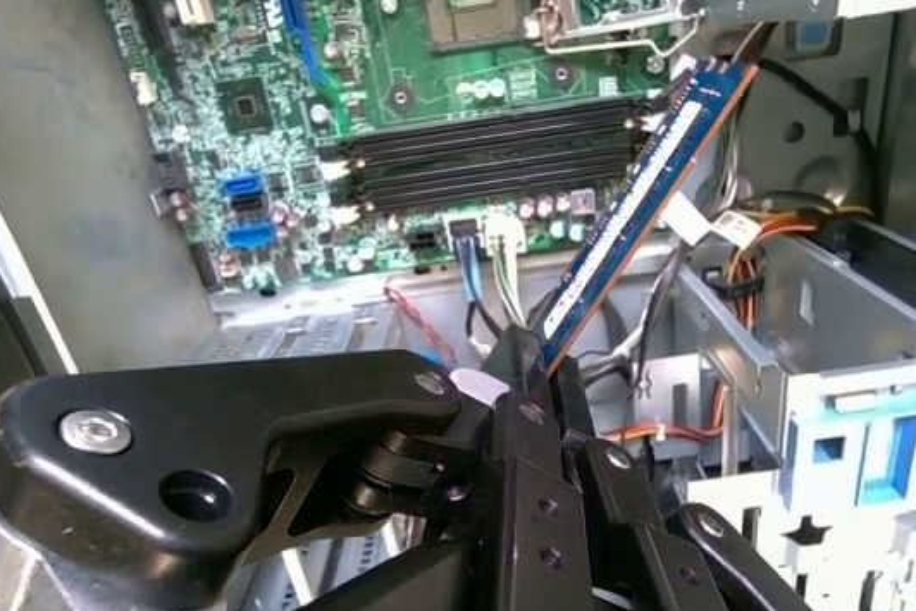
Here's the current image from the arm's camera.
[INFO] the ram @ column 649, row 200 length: 6.8 cm
